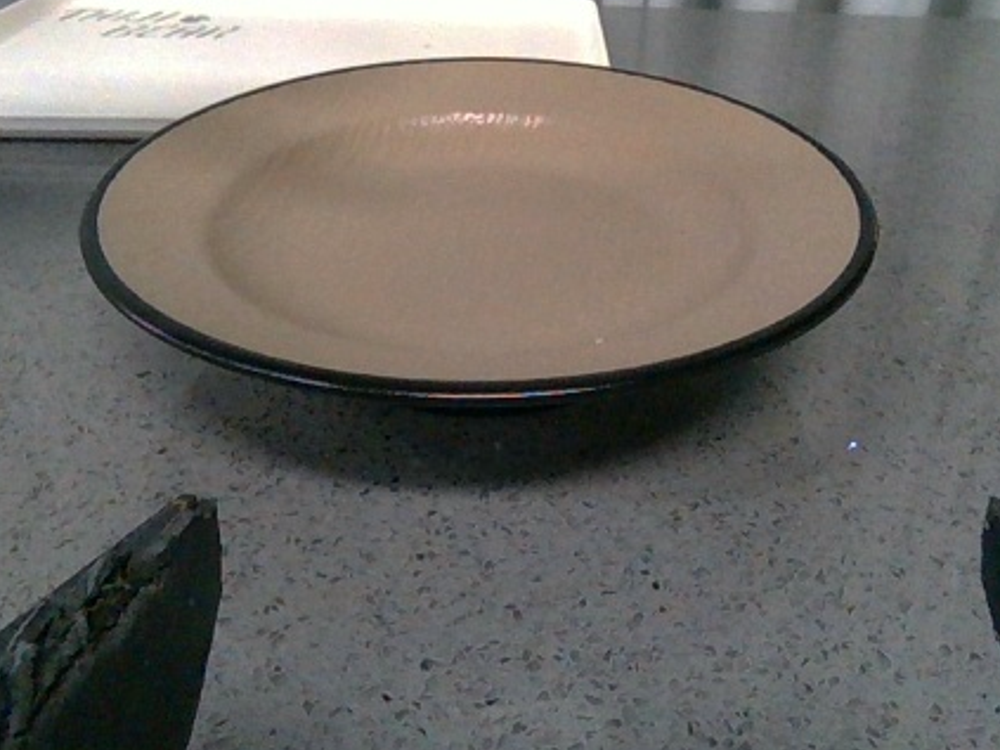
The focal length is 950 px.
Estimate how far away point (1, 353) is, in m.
0.29
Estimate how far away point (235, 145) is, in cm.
31.2
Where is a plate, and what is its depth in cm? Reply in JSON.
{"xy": [443, 230], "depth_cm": 32.0}
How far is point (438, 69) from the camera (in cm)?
36.2
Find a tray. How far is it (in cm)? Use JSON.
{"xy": [102, 60], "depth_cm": 55.2}
